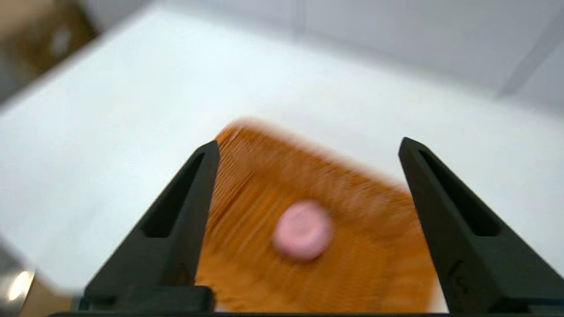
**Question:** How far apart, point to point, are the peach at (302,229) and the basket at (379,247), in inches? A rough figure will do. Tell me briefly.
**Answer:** Just about 4 in.

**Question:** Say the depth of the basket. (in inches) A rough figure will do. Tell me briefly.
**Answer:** It's roughly 13 in from the lens.

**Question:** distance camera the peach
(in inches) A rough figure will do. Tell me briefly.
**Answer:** Around 12 in.

